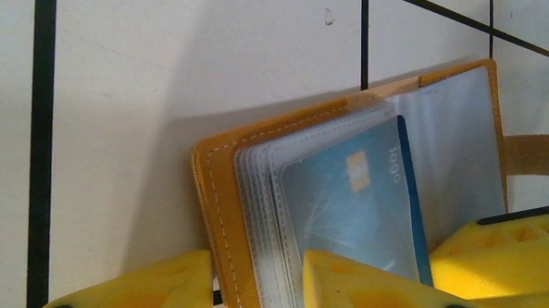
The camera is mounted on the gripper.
In terms of distance from the viewer, the wallet is, compared with the blue credit card, farther.
In the image, the sideways direction away from the wallet for the gripper is left.
On the horizontal axis of the image, the blue credit card is positioned relative to the gripper on the right.
